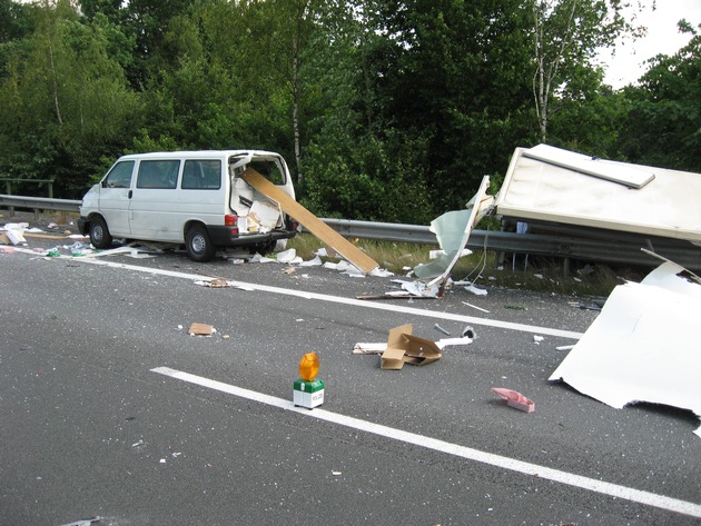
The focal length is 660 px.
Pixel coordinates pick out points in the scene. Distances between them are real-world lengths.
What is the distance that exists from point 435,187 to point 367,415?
13895mm

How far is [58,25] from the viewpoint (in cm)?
2667

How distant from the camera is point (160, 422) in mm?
4496

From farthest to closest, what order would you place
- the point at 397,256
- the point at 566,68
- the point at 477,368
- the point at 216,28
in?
the point at 216,28, the point at 566,68, the point at 397,256, the point at 477,368

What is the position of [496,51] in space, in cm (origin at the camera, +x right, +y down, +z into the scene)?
(371, -535, 1664)

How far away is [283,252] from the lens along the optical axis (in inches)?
456

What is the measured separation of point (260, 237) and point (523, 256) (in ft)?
14.1

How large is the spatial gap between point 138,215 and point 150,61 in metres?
34.5

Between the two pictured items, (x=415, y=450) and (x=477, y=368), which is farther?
(x=477, y=368)

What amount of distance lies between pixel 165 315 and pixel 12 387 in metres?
2.46

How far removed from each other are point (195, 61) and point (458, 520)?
95.0ft

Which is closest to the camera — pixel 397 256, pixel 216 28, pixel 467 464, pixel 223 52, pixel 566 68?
pixel 467 464

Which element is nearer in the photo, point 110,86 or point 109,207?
point 109,207

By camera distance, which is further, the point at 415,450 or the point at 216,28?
the point at 216,28

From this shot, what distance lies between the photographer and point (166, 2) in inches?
1901

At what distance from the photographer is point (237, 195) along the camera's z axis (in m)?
10.9

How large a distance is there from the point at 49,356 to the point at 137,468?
256 centimetres

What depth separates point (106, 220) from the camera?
12.4m

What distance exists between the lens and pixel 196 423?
4.48 m

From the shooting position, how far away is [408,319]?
24.4 ft

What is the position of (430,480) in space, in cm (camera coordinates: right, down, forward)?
(45, 124, 373)

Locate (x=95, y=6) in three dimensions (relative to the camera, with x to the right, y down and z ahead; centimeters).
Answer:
(-1870, -1883, 4812)

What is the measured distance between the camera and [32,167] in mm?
25734
